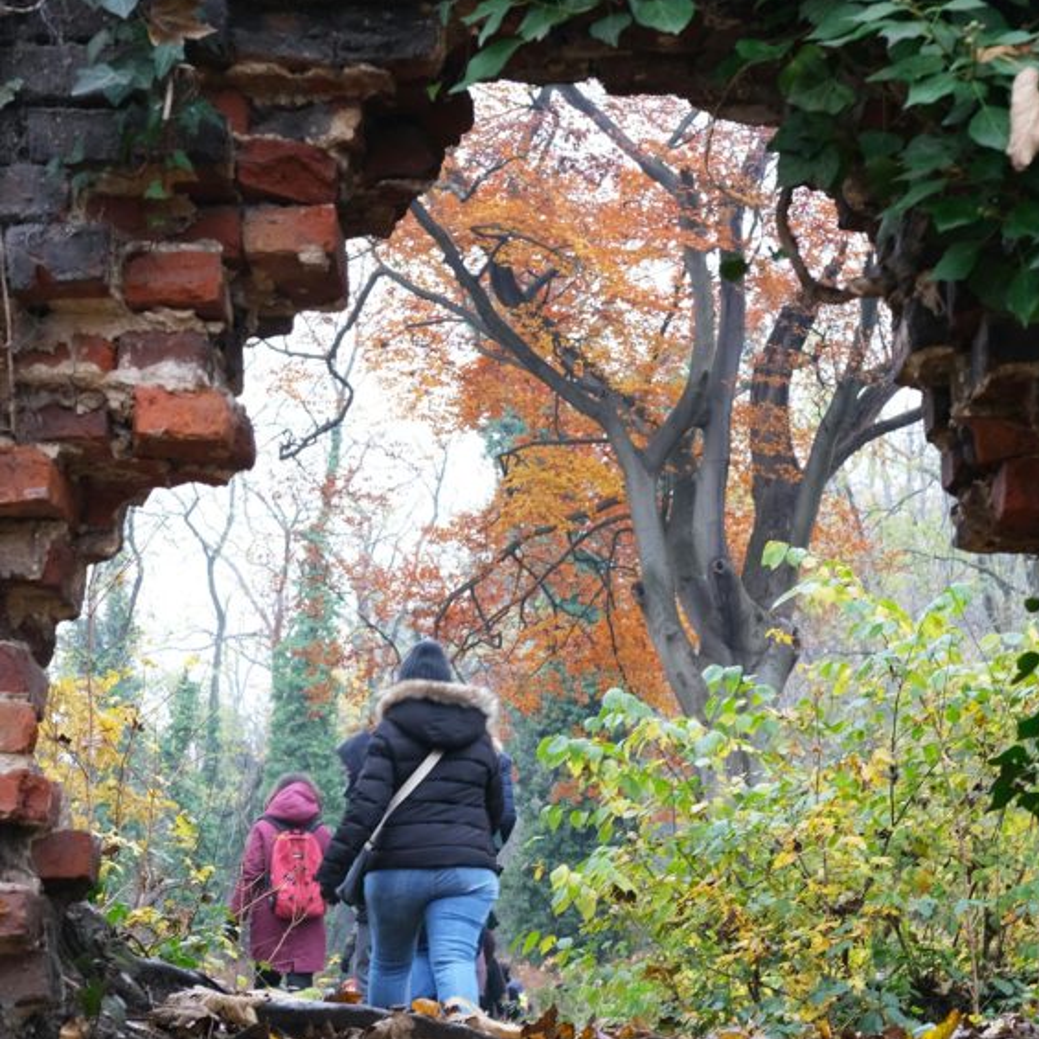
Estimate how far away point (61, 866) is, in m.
3.942
